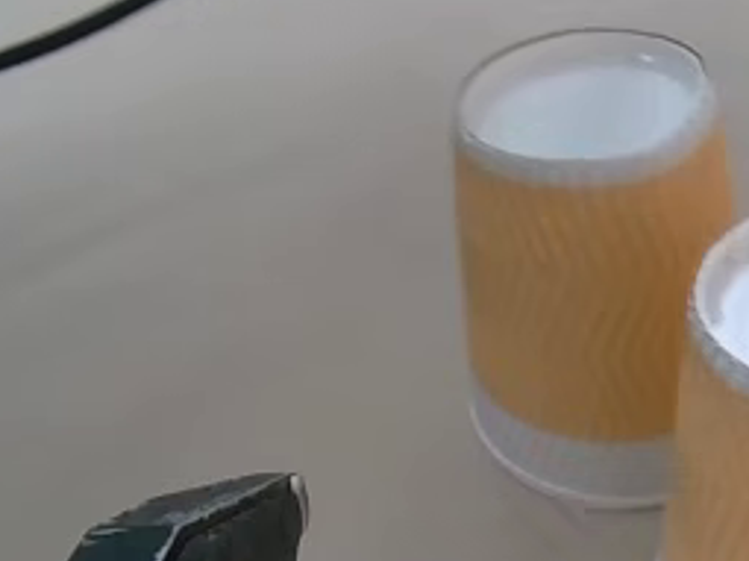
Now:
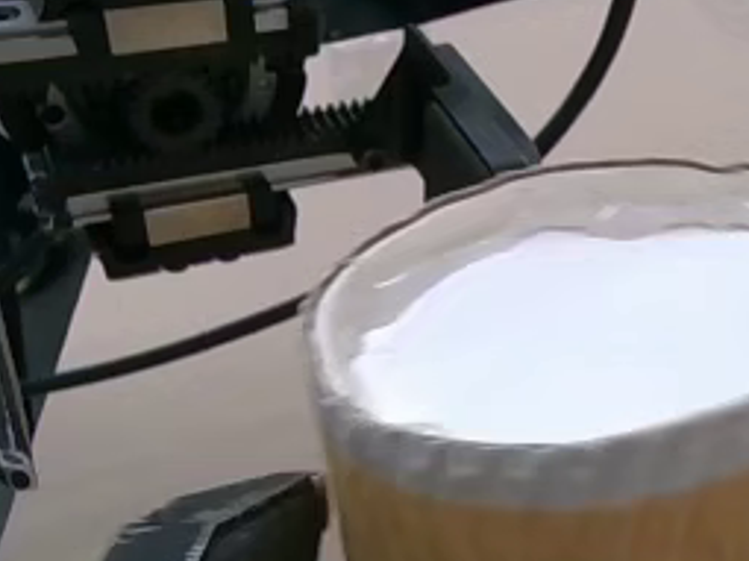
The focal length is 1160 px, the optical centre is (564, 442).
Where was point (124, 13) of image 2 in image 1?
out of view
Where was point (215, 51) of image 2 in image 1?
out of view
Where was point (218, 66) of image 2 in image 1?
out of view
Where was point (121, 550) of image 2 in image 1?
on the gripper
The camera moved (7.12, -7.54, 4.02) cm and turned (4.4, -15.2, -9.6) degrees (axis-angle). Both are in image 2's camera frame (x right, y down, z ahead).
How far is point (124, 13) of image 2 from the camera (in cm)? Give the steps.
Match in image 1: out of view, so can't triangulate
Depth ≈ 18.0 cm
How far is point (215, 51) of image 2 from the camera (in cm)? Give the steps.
Match in image 1: out of view, so can't triangulate
Depth ≈ 19.1 cm
